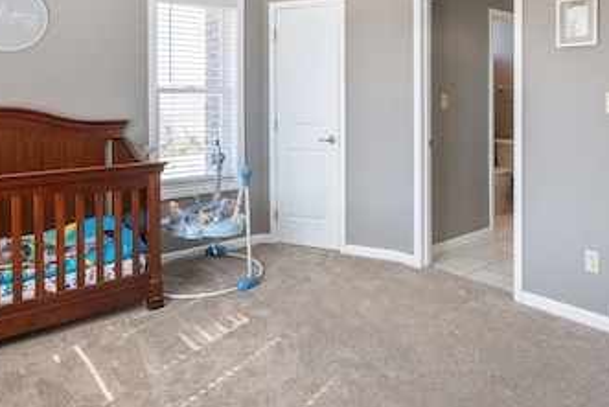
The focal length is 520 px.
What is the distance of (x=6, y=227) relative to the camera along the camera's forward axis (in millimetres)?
3258

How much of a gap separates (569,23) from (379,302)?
1.95m

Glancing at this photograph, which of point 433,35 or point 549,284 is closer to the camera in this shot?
point 549,284

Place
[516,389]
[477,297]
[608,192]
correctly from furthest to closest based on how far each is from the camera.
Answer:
[477,297] > [608,192] > [516,389]

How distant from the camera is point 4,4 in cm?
325

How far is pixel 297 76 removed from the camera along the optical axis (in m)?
4.31

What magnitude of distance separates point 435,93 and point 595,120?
1513 millimetres

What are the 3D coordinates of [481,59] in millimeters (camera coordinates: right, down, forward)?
(1582, -1284, 4400)

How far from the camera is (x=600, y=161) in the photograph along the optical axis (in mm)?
2627

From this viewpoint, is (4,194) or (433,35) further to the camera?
(433,35)

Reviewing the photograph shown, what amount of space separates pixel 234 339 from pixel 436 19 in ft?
9.22

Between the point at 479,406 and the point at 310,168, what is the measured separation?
8.55 feet

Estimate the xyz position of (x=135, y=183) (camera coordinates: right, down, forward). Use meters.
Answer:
(-0.94, -0.13, 3.07)

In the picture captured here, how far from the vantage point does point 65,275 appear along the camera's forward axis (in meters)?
2.91

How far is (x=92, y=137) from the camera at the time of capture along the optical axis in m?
3.63

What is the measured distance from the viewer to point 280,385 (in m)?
2.33

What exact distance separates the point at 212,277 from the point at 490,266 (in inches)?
79.7

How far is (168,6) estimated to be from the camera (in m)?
3.91

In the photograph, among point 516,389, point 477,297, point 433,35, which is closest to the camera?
point 516,389

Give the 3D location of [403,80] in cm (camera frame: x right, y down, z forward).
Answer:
(75, -93, 375)

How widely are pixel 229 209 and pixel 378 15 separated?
1.82m

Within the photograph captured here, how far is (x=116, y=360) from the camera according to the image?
103 inches

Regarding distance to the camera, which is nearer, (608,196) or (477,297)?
(608,196)
